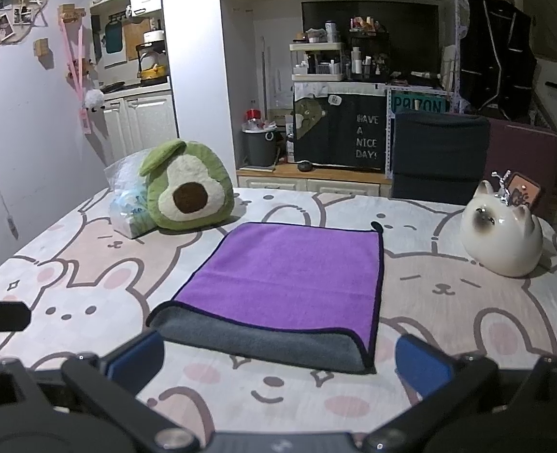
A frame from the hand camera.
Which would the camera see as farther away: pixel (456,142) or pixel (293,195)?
pixel (456,142)
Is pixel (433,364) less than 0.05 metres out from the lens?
no
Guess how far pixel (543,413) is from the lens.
0.050 metres
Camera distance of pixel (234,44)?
2.261 metres
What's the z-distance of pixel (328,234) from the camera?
0.677 metres
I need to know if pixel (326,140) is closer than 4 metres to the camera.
yes
